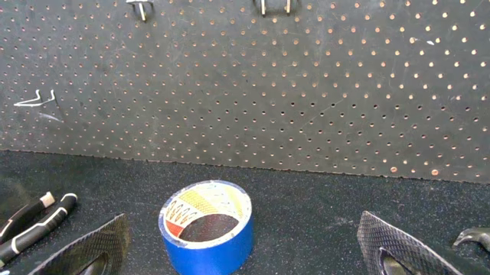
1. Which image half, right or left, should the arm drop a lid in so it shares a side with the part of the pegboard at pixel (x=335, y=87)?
right
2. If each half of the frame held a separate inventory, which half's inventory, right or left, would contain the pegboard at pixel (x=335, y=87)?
right
